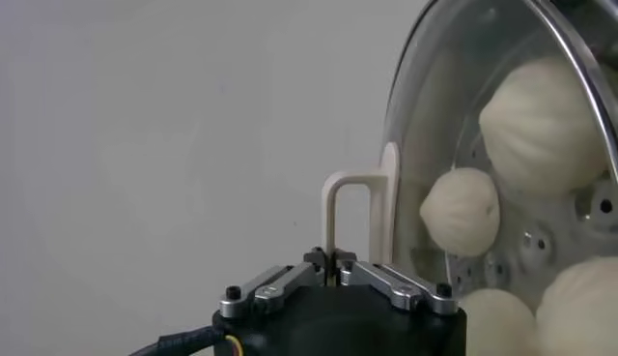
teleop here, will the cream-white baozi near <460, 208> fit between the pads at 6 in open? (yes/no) Yes
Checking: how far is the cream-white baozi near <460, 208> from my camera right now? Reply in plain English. The cream-white baozi near <460, 208> appears at a camera distance of 10.1 in.
